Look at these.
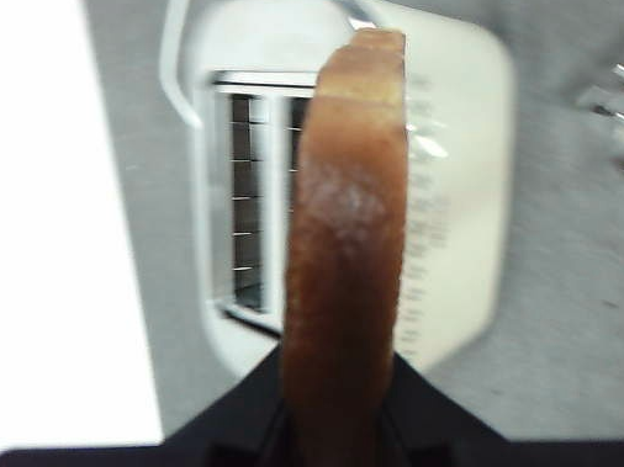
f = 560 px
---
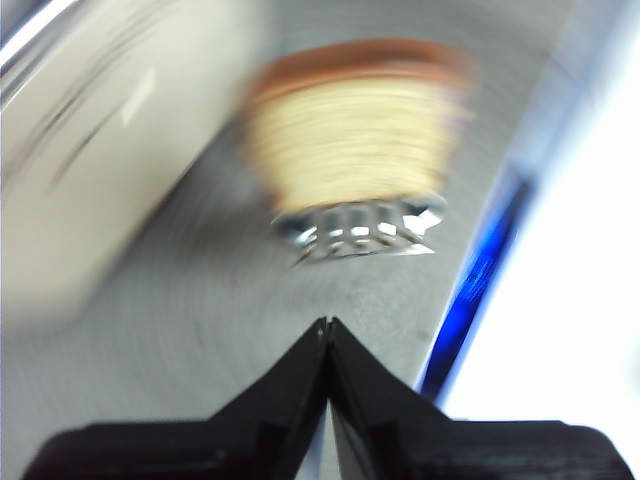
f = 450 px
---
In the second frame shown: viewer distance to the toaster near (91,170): 0.229 metres
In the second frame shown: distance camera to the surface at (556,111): 0.330 metres
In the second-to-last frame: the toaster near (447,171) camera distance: 0.323 metres
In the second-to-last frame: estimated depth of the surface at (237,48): 0.337 metres
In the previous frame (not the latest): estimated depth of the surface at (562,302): 0.416 metres
